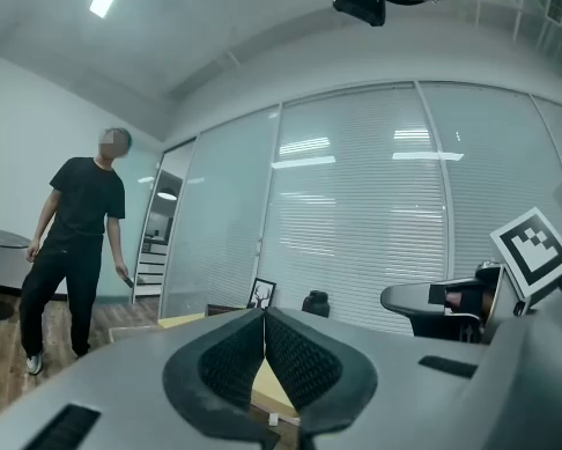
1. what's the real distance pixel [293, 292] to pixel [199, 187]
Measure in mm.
1289 mm
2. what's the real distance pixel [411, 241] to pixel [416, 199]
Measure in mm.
223 mm
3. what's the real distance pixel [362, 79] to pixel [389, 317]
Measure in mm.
1534 mm
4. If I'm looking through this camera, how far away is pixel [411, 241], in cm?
79 cm
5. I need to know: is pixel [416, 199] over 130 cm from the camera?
No
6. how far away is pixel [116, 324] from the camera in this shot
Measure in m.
1.33 m
